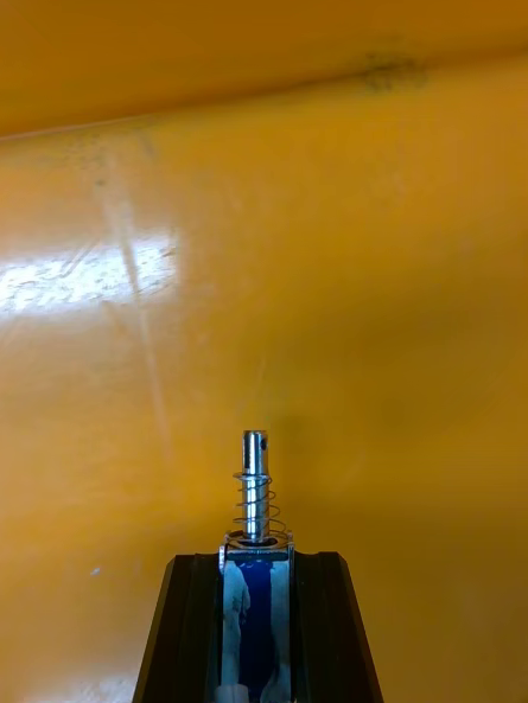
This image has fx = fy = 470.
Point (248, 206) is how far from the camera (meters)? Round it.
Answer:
Depth: 0.12 m.
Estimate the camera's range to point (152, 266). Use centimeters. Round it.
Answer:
12 cm, roughly.
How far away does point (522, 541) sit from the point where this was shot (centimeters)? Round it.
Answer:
13 cm or so.
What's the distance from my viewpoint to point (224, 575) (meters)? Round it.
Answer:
The camera is 0.09 m from point (224, 575).
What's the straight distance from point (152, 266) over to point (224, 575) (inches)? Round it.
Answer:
That's roughly 3 in.
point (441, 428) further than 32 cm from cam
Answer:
no
